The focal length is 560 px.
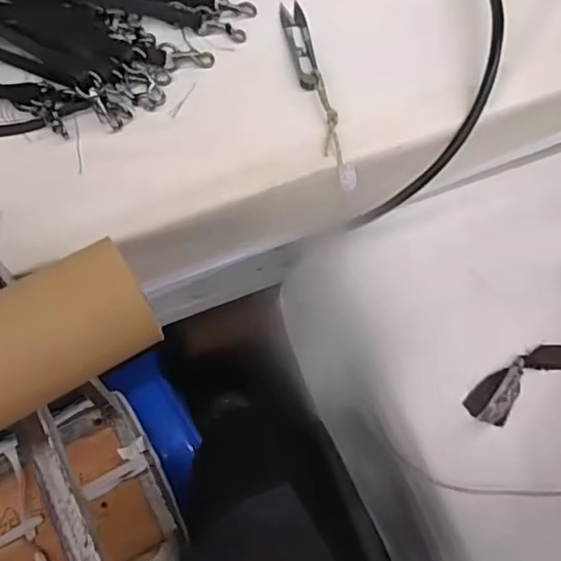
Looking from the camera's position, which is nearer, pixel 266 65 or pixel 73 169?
pixel 73 169

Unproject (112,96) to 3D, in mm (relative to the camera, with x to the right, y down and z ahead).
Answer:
(-140, -153, 469)

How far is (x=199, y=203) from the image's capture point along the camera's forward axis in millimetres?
457

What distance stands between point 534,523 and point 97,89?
52.3cm

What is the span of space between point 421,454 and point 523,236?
28.7cm

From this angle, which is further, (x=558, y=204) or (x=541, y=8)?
(x=558, y=204)

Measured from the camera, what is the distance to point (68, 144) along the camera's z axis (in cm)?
45.8

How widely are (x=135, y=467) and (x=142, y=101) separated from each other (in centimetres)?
48.1

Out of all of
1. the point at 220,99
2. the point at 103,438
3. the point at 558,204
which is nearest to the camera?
the point at 220,99

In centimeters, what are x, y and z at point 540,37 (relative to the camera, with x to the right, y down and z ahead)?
(24.2, -22.6, 54.7)

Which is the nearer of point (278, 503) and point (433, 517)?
point (433, 517)

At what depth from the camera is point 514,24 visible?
54.3cm

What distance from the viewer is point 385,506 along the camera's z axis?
0.674 m

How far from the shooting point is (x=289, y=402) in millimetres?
1086

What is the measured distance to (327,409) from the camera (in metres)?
0.713

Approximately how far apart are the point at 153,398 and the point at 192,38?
49.5 centimetres

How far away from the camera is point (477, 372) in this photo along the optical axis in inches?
21.22

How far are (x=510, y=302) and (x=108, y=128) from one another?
1.392ft

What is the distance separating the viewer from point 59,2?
48.6 centimetres

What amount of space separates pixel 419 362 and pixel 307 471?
0.591 meters

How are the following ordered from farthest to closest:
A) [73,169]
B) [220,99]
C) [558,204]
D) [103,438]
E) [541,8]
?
1. [103,438]
2. [558,204]
3. [541,8]
4. [220,99]
5. [73,169]

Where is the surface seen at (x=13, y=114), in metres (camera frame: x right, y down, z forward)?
(-0.219, -0.136, 0.456)

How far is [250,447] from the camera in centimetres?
106.8
